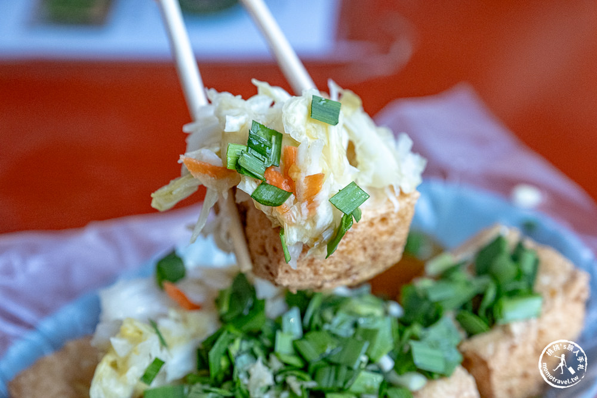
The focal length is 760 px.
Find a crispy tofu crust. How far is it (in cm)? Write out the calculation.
Position in the image: (348, 255)
Edge pixels: (251, 259), (405, 237)
Size in the image = √((405 − 251)² + (259 − 237)²) = 156 px
Actual size ≈ 3.7 cm
Depth = focal length × actual size / size in the image = 760 × 3.7 / 156 = 18.0 cm
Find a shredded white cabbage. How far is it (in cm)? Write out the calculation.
Position in the image: (313, 156)
Edge pixels: (189, 147), (423, 168)
Size in the image = √((423 − 189)² + (168 − 147)²) = 235 px
Actual size ≈ 5.2 cm
Depth = focal length × actual size / size in the image = 760 × 5.2 / 235 = 16.8 cm
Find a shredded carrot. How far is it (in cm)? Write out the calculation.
Position in the image: (206, 168)
Edge pixels: (182, 162), (233, 175)
Size in the image = √((233 − 182)² + (175 − 162)²) = 53 px
Actual size ≈ 1.1 cm
Depth = focal length × actual size / size in the image = 760 × 1.1 / 53 = 15.8 cm
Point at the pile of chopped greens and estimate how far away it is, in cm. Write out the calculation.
Position in the image: (477, 289)
Edge pixels: (402, 303), (535, 277)
Size in the image = √((535 − 402)² + (303 − 277)²) = 136 px
Actual size ≈ 4.1 cm
Depth = focal length × actual size / size in the image = 760 × 4.1 / 136 = 22.9 cm
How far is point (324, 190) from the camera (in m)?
0.161
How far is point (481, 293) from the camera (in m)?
0.229
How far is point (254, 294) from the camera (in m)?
0.208
